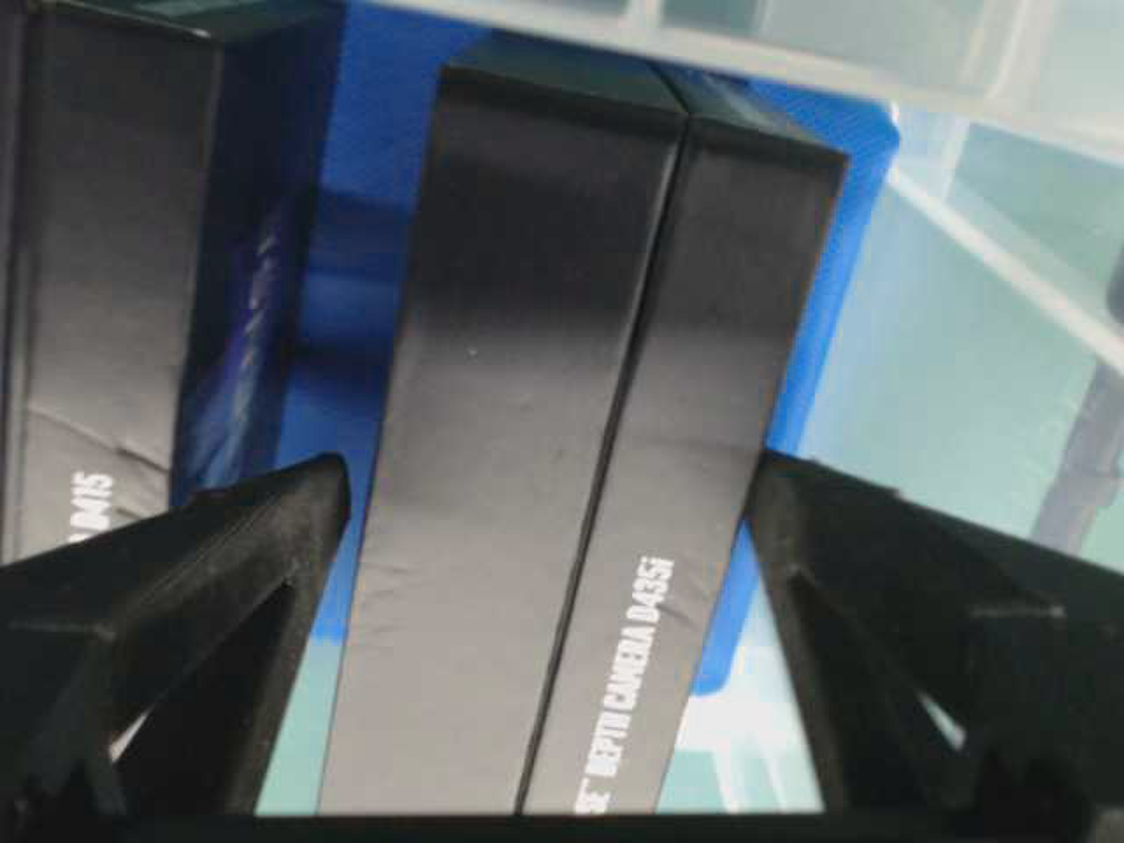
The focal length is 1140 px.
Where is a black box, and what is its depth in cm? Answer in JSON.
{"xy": [552, 139], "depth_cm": 13.9}
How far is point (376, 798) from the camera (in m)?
0.18
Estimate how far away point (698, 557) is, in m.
0.16
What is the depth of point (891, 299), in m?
0.22
